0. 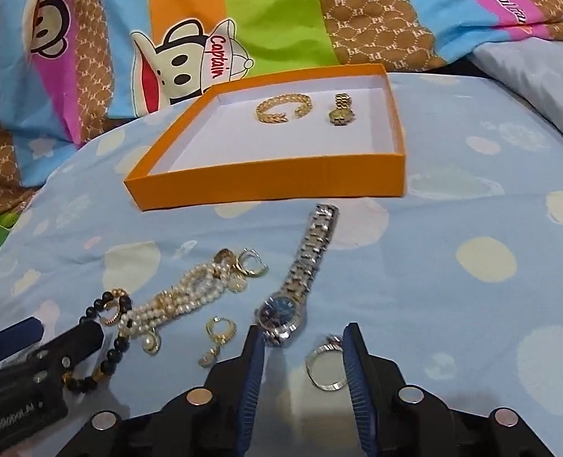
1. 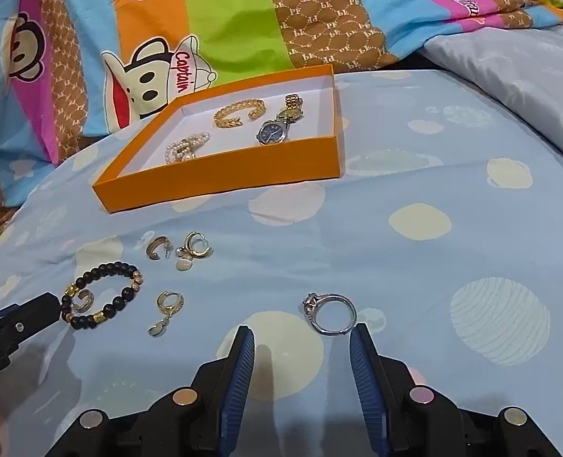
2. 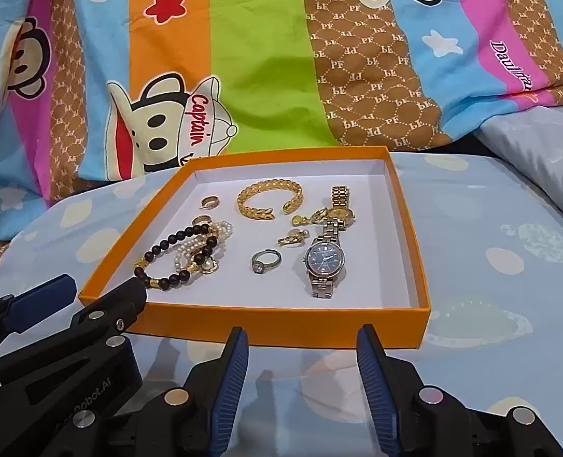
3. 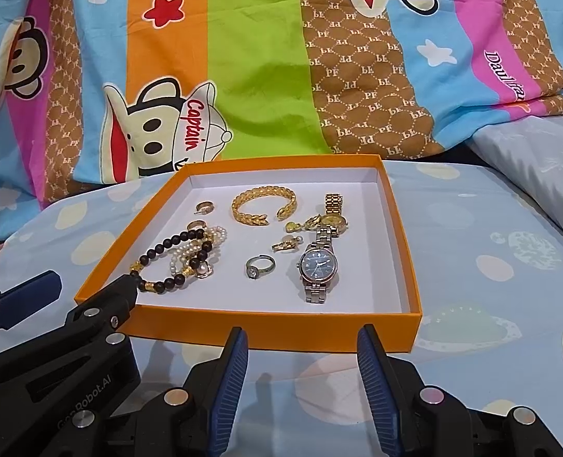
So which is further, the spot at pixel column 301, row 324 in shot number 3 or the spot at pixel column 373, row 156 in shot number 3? the spot at pixel column 373, row 156 in shot number 3
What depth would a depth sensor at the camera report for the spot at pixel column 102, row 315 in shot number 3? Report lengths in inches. 4.2 inches
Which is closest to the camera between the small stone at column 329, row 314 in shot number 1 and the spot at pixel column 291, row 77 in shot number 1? the small stone at column 329, row 314 in shot number 1
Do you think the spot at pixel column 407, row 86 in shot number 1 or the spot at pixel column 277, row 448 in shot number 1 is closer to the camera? the spot at pixel column 277, row 448 in shot number 1
